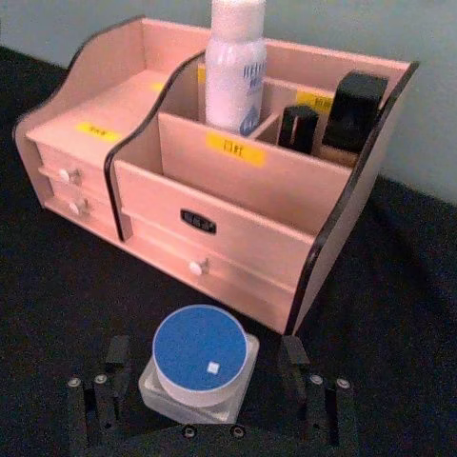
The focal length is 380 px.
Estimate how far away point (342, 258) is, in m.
0.32
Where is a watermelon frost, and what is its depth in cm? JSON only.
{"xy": [201, 357], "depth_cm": 20.5}
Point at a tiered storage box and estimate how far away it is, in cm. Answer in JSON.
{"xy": [248, 218], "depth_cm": 23.5}
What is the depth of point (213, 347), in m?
0.21
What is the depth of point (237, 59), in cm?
25.4
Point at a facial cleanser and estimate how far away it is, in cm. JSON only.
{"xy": [234, 66], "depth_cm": 25.6}
